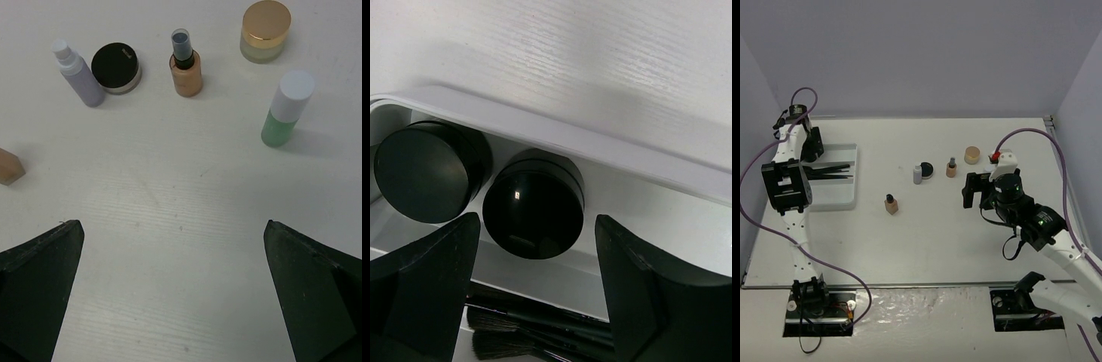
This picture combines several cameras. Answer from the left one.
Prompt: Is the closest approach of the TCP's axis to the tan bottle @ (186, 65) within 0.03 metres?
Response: no

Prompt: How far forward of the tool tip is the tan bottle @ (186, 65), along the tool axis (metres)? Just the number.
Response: 0.240

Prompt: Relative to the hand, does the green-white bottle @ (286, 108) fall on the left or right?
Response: right

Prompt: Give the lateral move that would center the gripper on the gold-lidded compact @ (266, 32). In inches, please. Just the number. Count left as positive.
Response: -4.3

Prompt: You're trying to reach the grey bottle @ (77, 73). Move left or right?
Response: left

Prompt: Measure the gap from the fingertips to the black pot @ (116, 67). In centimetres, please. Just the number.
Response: 30.5

